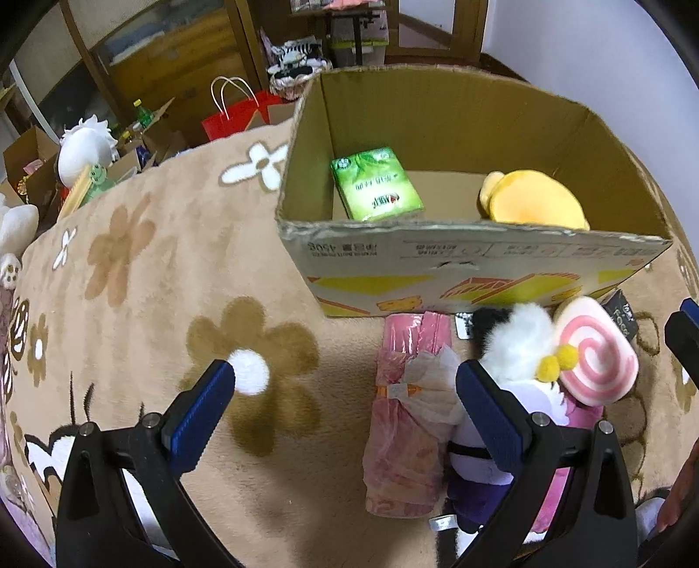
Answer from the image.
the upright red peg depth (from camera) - upright red peg not visible
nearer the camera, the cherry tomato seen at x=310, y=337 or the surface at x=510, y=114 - cherry tomato not visible
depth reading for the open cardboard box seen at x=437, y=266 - 11 cm
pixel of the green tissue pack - x=375, y=184
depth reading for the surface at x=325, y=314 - 19 cm
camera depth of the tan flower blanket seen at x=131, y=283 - 21 cm
